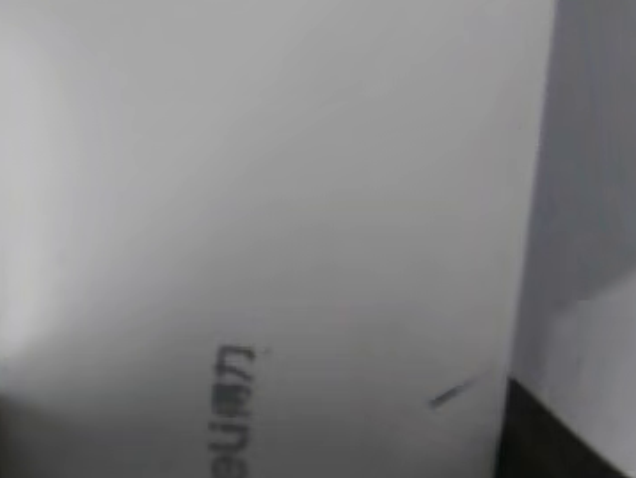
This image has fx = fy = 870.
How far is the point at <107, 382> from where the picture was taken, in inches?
About 4 in.
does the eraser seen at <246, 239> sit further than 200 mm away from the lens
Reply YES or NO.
NO
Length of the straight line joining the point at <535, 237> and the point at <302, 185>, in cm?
I'd say 6 cm.
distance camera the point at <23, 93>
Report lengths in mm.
Around 90 mm.
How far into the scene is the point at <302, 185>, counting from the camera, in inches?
I'd estimate 4 in.
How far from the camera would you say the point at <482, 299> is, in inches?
Its depth is about 4 in.
